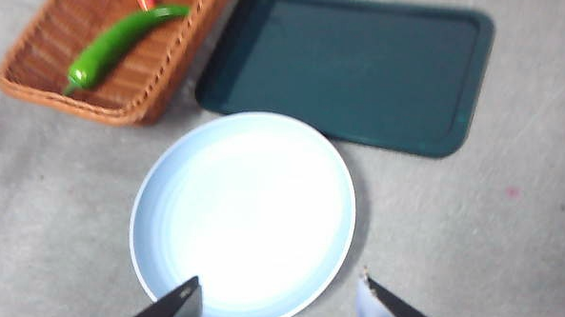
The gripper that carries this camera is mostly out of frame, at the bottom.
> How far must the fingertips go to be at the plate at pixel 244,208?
~272 millimetres
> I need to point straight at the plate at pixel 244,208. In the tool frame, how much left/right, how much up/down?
left by 33 millimetres and down by 73 millimetres
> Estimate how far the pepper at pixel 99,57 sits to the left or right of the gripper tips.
left by 189 millimetres
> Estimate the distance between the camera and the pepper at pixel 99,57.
~451 millimetres
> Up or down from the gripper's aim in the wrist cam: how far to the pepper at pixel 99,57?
up by 52 millimetres
